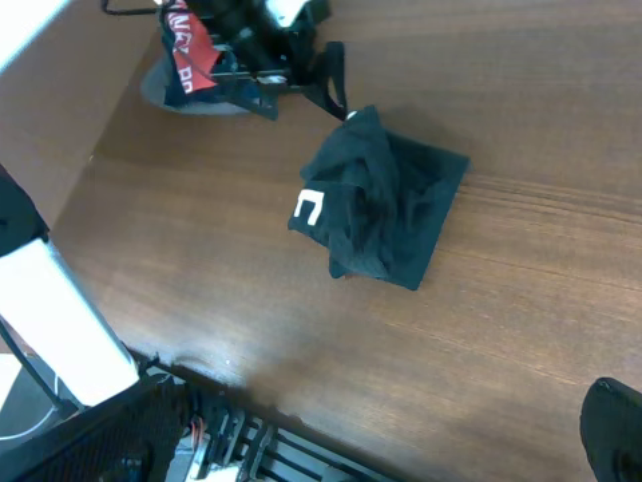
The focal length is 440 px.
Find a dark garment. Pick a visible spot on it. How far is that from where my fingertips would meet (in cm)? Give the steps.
Where the fingertips would meet: at (380, 399), depth ≈ 9.5 cm
Dark garment: at (387, 180), depth ≈ 54.9 cm
Forward = object depth - fingertip depth = 54.9 - 9.5 = 45.4 cm
Right of the fingertips ≈ 0.8 cm
Down from the fingertips ≈ -11.0 cm
Straight-line distance = √(forward² + right² + down²) = √(45.4² + 0.8² + (-11.0)²) = 46.7 cm
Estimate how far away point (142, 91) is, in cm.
94.1
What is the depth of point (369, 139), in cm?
57.4
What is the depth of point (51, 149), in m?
0.871
